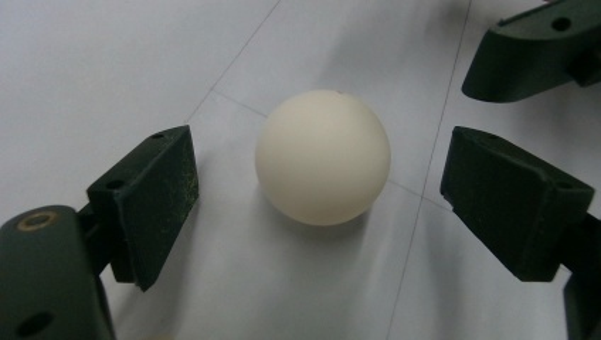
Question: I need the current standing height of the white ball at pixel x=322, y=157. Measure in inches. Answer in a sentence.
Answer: It's 1.5 in tall.

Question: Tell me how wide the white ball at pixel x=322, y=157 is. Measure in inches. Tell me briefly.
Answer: Roughly 1.4 in.

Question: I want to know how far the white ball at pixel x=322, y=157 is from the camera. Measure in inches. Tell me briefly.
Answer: 3.0 in or so.

